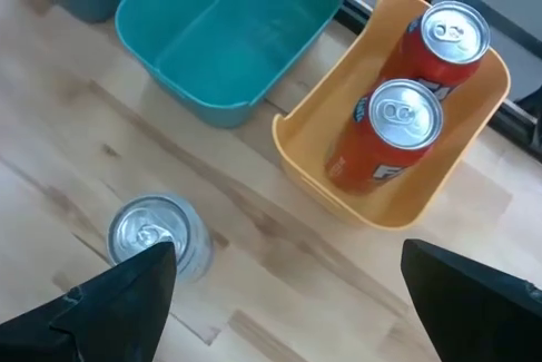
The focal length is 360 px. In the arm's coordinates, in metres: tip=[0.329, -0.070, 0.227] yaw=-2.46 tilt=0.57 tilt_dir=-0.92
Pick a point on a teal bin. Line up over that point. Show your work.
Teal bin: pixel (217, 48)
Where the gripper would land: (269, 272)
Gap right in the picture: about -0.056 m
Gap up in the picture: about 0.239 m
Picture right, in the arm's axes = (cos(yaw), sin(yaw)) = (cos(-2.46), sin(-2.46)) = (-0.777, -0.630)
Picture up, in the arm's axes = (-sin(yaw), cos(yaw)) = (0.630, -0.777)
Move = gap right * picture right + gap up * picture up = -0.056 * (-0.777, -0.630) + 0.239 * (0.630, -0.777) = (0.194, -0.150) m
New position = tip + move = (0.329, -0.070) + (0.194, -0.150) = (0.523, -0.220) m
Distance to move = sqrt(0.194^2 + (-0.150)^2) = 0.245 m
Lined up before moving (within 0.02 m)? 0.245 >= 0.02, so no
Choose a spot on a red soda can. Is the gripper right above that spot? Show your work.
Red soda can: pixel (437, 54)
Where the gripper would land: (269, 272)
Gap right in the picture: about 0.124 m
Gap up in the picture: about 0.159 m
Picture right, in the arm's axes = (cos(yaw), sin(yaw)) = (cos(-2.46), sin(-2.46)) = (-0.777, -0.630)
Picture up, in the arm's axes = (-sin(yaw), cos(yaw)) = (0.630, -0.777)
Move = gap right * picture right + gap up * picture up = 0.124 * (-0.777, -0.630) + 0.159 * (0.630, -0.777) = (0.004, -0.202) m
New position = tip + move = (0.329, -0.070) + (0.004, -0.202) = (0.333, -0.272) m
Distance to move = sqrt(0.004^2 + (-0.202)^2) = 0.202 m
Lined up (within 0.02 m)? 0.202 >= 0.02, so no
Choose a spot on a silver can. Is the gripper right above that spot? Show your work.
Silver can: pixel (158, 217)
Where the gripper would land: (269, 272)
Gap right in the picture: about -0.077 m
Gap up in the picture: about 0.033 m
Picture right, in the arm's axes = (cos(yaw), sin(yaw)) = (cos(-2.46), sin(-2.46)) = (-0.777, -0.630)
Picture up, in the arm's axes = (-sin(yaw), cos(yaw)) = (0.630, -0.777)
Move = gap right * picture right + gap up * picture up = -0.077 * (-0.777, -0.630) + 0.033 * (0.630, -0.777) = (0.081, 0.023) m
New position = tip + move = (0.329, -0.070) + (0.081, 0.023) = (0.410, -0.047) m
Distance to move = sqrt(0.081^2 + 0.023^2) = 0.084 m
Lined up (within 0.02 m)? 0.084 >= 0.02, so no
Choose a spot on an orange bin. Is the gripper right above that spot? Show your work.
Orange bin: pixel (306, 129)
Where the gripper would land: (269, 272)
Gap right in the picture: about 0.040 m
Gap up in the picture: about 0.146 m
Picture right, in the arm's axes = (cos(yaw), sin(yaw)) = (cos(-2.46), sin(-2.46)) = (-0.777, -0.630)
Picture up, in the arm's axes = (-sin(yaw), cos(yaw)) = (0.630, -0.777)
Move = gap right * picture right + gap up * picture up = 0.040 * (-0.777, -0.630) + 0.146 * (0.630, -0.777) = (0.061, -0.139) m
New position = tip + move = (0.329, -0.070) + (0.061, -0.139) = (0.390, -0.209) m
Distance to move = sqrt(0.061^2 + (-0.139)^2) = 0.152 m
Lined up (within 0.02 m)? 0.152 >= 0.02, so no
